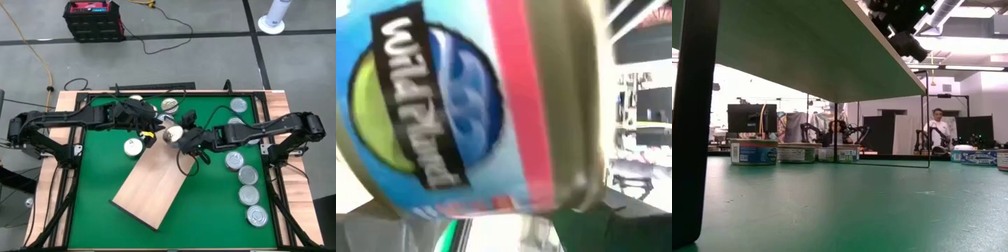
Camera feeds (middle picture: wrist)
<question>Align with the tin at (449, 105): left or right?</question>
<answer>Left.</answer>
